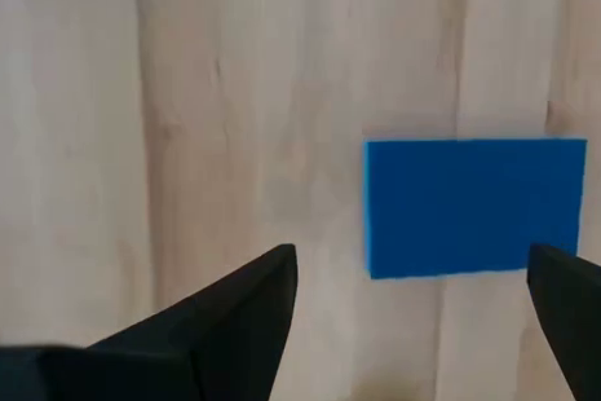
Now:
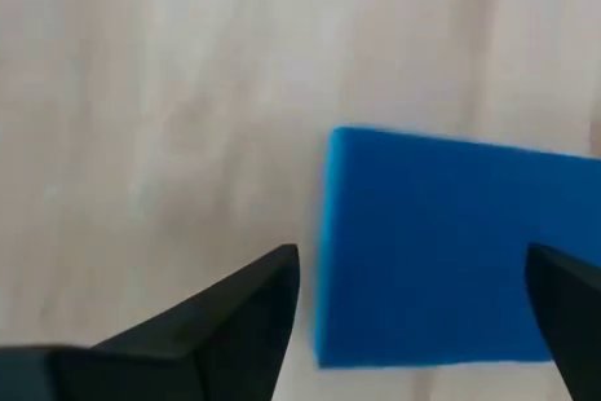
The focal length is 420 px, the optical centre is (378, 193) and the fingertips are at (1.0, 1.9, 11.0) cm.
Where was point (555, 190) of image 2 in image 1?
[514, 163]
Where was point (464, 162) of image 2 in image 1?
[449, 153]
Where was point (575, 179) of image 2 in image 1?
[529, 154]
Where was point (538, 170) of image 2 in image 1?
[501, 151]
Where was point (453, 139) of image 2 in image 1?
[442, 139]
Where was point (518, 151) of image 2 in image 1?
[486, 141]
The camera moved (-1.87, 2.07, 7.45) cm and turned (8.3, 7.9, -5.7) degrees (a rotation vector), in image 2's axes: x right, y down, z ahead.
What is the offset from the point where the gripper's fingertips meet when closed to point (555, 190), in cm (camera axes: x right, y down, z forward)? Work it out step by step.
In image 1: (514, 163)
Lens distortion: small
Corrected for the turn = (514, 163) rotated by (-8.3, -7.9, 5.7) degrees = (452, 234)
Parallax in x = 452 − 555 = -103 px
Pixels from centre = 452 − 378 = 74 px
Depth = (focal length × move right − pixels from centre × move ahead) / parallax = (420 × (-1.87) − 74 × 7.45) / (-103) = (-785.4 − 551.3) / (-103) = -1336.7 / (-103) = 13.0 cm
Right of the camera = (x − centre x) × depth / focal length = (555 − 378) × 13.0 / 420 = 5.5 cm
Down from the camera = (y − centre y) × depth / focal length = (190 − 193) × 13.0 / 420 = -0.1 cm
Offset = (right, down, depth) − fingertips = (5.5, -0.1, 13.0) − (1.0, 1.9, 11.0) = (4.5, -2.0, 2.0) cm
Between the fingers? no
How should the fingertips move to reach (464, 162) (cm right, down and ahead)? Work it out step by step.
In image 1: (449, 153)
Lens distortion: small
Corrected for the turn = (449, 153) rotated by (-8.3, -7.9, 5.7) degrees = (391, 218)
Parallax in x = 391 − 464 = -73 px
Pixels from centre = 391 − 378 = 13 px
Depth = (focal length × move right − pixels from centre × move ahead) / parallax = (420 × (-1.87) − 13 × 7.45) / (-73) = (-785.4 − 96.85) / (-73) = -882.25 / (-73) = 12.1 cm
Right of the camera = (x − centre x) × depth / focal length = (464 − 378) × 12.1 / 420 = 2.5 cm
Down from the camera = (y − centre y) × depth / focal length = (162 − 193) × 12.1 / 420 = -0.9 cm
Offset = (right, down, depth) − fingertips = (2.5, -0.9, 12.1) − (1.0, 1.9, 11.0) = (1.5, -2.8, 1.1) cm
Between the fingers? no
